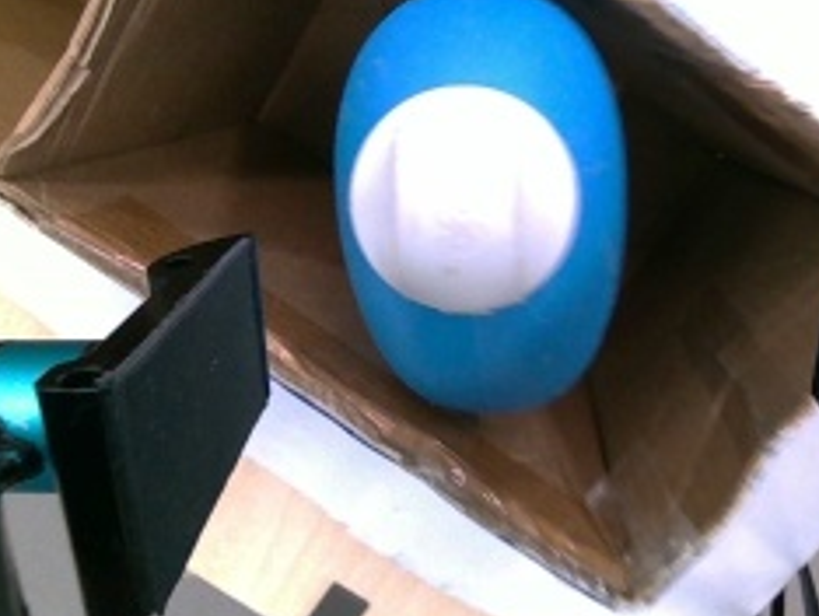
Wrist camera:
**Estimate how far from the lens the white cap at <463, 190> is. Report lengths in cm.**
approximately 10.2 cm

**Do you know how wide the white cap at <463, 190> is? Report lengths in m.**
approximately 0.032 m

